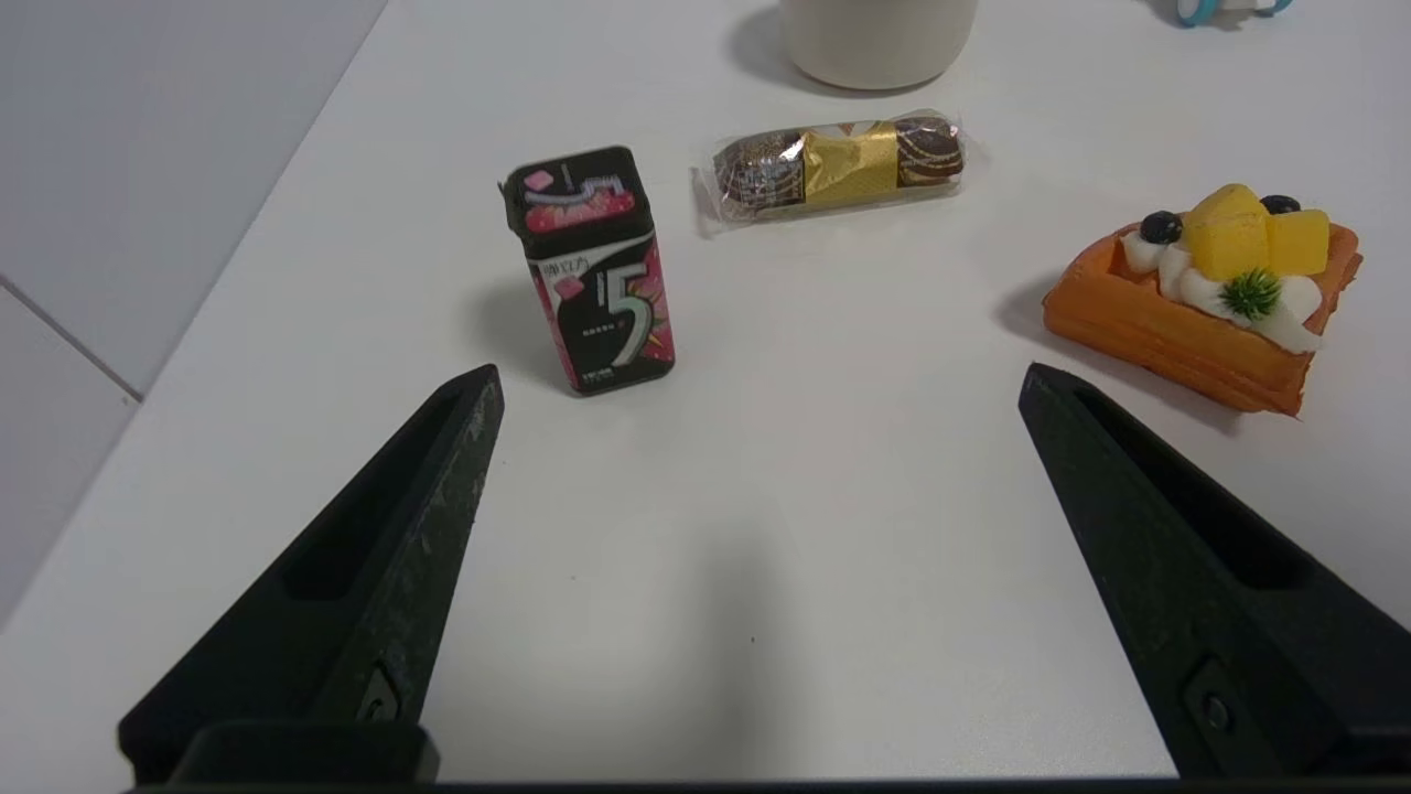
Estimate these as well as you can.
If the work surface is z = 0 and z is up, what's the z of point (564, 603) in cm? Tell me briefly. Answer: It's 0 centimeters up.
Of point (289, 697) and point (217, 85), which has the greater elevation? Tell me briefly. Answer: Point (289, 697) is higher.
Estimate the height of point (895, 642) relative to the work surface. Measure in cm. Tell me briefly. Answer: It's 0 centimeters up.
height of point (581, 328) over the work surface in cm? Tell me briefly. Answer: Its height is 4 centimeters.
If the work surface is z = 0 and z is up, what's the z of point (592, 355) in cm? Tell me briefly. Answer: Its height is 3 centimeters.
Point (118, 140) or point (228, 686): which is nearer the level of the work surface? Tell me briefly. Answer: It's point (118, 140).
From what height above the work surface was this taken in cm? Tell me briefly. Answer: It's 21 centimeters up.
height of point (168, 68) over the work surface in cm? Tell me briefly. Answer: It's 7 centimeters up.
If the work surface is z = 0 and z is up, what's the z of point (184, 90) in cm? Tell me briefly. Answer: Its height is 6 centimeters.
